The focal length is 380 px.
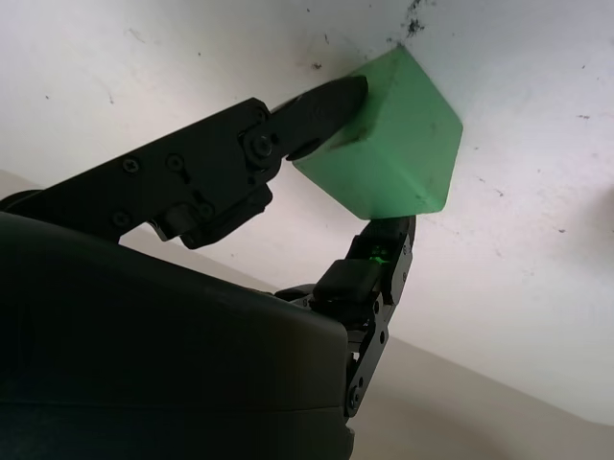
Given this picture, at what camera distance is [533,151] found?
176 millimetres

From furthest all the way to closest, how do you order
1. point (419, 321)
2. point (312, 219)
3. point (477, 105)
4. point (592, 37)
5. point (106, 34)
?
1. point (419, 321)
2. point (312, 219)
3. point (106, 34)
4. point (477, 105)
5. point (592, 37)

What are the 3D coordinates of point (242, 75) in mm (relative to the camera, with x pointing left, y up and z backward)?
(39, 84, -203)

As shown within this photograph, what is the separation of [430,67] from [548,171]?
8.2 centimetres

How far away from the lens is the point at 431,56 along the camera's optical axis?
0.151 metres

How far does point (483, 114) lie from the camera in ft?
0.548

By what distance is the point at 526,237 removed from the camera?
0.799ft

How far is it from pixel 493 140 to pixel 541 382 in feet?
1.959

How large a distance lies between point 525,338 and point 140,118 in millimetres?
454

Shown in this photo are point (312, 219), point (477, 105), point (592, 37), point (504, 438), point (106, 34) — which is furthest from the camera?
point (504, 438)

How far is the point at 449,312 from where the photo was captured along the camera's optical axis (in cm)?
44.9

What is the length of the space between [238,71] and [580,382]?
0.597m

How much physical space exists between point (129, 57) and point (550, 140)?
0.764ft

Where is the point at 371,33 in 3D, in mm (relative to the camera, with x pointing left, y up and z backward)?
(-23, 80, -152)

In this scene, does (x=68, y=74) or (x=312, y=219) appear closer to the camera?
(x=68, y=74)

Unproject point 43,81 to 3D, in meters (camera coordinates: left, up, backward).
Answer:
(0.213, 0.117, -0.294)

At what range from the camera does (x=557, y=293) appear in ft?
0.979

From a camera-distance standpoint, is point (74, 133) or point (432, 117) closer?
point (432, 117)

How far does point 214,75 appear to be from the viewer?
0.211m

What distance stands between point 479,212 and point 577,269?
0.087 m

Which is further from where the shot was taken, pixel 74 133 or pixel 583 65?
pixel 74 133

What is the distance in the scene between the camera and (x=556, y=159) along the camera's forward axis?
175mm

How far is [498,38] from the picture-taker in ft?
0.440
